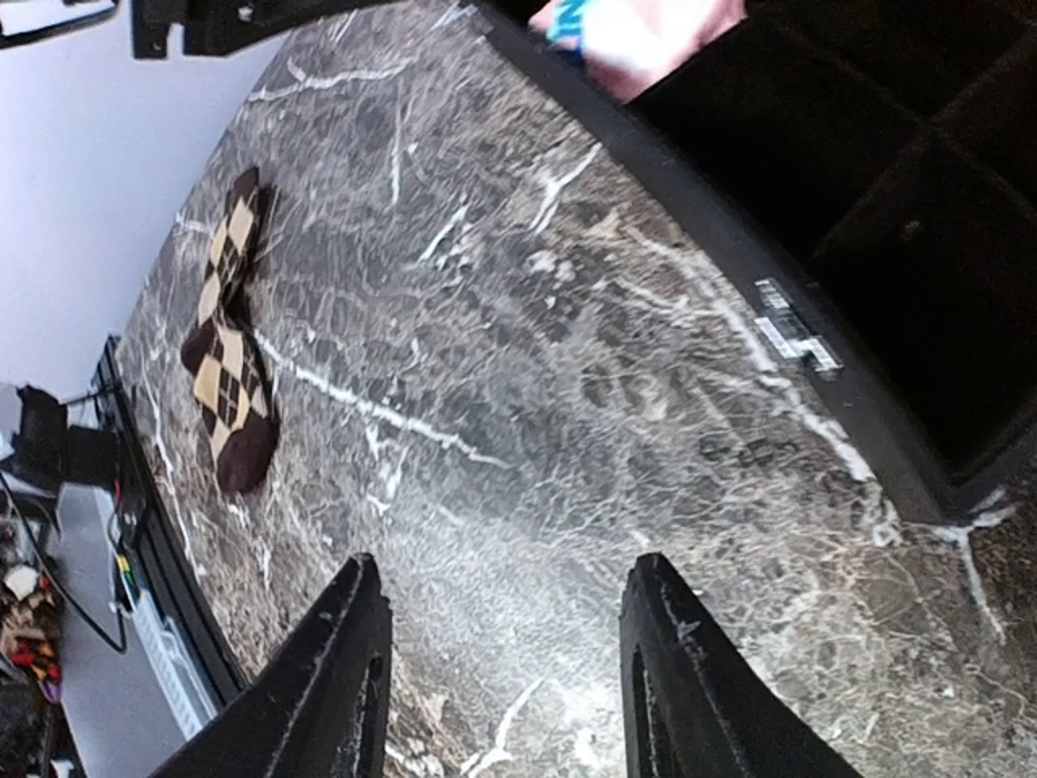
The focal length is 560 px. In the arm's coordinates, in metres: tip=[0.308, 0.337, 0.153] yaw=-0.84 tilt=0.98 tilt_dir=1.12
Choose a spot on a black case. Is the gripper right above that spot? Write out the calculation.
Black case: pixel (840, 149)
Spot straight below the gripper: (693, 556)
Offset right in the picture ≈ 0.085 m
Offset up in the picture ≈ 0.152 m
Picture right, in the arm's axes = (cos(yaw), sin(yaw)) = (cos(-0.84), sin(-0.84)) = (0.667, -0.745)
Picture up, in the arm's axes = (-sin(yaw), cos(yaw)) = (0.745, 0.667)
Move = offset right × picture right + offset up × picture up = 0.085 × (0.667, -0.745) + 0.152 × (0.745, 0.667) = (0.170, 0.038) m
New position = tip + move = (0.308, 0.337) + (0.170, 0.038) = (0.478, 0.375) m
Length of the move = √(0.170² + 0.038²) = 0.174 m
Lined up (within 0.02 m)? 0.174 ≥ 0.02, so no
